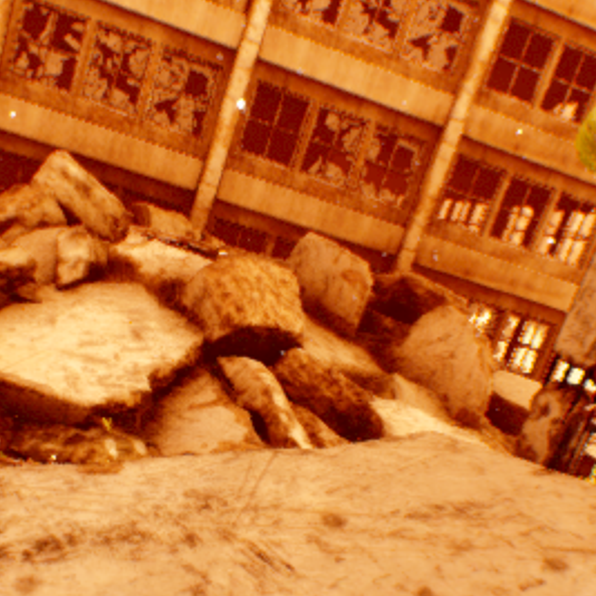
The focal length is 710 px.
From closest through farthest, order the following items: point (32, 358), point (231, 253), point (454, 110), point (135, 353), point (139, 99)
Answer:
point (32, 358), point (135, 353), point (231, 253), point (139, 99), point (454, 110)

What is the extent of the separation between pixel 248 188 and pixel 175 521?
560 inches

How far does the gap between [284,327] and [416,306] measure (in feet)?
14.6

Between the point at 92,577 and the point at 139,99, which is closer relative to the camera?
the point at 92,577

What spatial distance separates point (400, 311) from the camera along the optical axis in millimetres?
14335

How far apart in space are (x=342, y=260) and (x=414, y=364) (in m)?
2.17

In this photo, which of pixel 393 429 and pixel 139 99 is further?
pixel 139 99

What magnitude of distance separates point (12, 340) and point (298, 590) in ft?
24.9

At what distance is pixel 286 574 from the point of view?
7.44ft

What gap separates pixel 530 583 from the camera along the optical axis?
231 cm

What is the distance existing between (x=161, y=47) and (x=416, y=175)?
21.0ft

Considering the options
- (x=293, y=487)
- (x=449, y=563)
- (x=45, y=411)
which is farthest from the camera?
(x=45, y=411)

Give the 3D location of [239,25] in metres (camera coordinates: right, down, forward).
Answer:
(-1.36, -5.55, 15.81)

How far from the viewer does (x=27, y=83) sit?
14.9 m

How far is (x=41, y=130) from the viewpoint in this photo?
14.9m

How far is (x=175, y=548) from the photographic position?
239 cm

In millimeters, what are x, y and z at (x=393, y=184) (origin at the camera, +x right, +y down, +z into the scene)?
(3757, -4522, 31854)

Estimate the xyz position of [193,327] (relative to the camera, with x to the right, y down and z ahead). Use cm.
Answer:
(-158, 47, 1035)

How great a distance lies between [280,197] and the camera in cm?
1664

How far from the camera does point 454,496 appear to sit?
2.89 m

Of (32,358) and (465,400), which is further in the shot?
(465,400)

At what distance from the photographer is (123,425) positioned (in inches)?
321

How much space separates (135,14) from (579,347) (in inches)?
526
